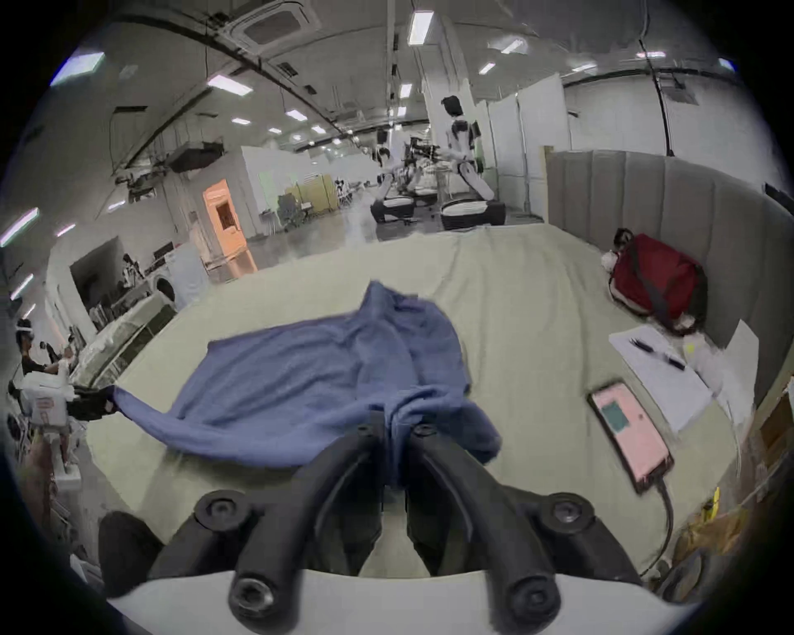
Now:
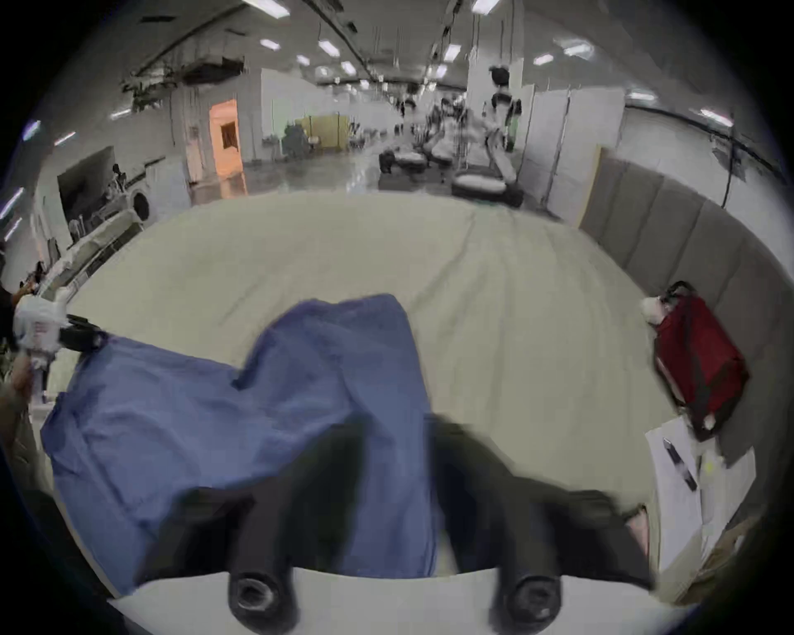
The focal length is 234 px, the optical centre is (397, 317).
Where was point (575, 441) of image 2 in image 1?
[545, 348]
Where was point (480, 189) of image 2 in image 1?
[466, 215]
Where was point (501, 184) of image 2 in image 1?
[483, 204]
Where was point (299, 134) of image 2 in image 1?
[292, 203]
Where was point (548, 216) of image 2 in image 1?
[531, 219]
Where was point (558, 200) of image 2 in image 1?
[537, 201]
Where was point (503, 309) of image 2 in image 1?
[485, 294]
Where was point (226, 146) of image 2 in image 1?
[225, 227]
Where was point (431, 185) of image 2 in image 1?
[423, 224]
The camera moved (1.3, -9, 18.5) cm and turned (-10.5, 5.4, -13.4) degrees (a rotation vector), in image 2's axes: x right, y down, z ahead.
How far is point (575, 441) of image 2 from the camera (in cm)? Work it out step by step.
Same point in image 1: (545, 348)
Lens distortion: too large to triangulate
Depth: about 17.4 cm
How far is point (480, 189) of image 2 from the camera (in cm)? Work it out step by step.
Same point in image 1: (466, 215)
Lens distortion: too large to triangulate
Depth: about 184.6 cm
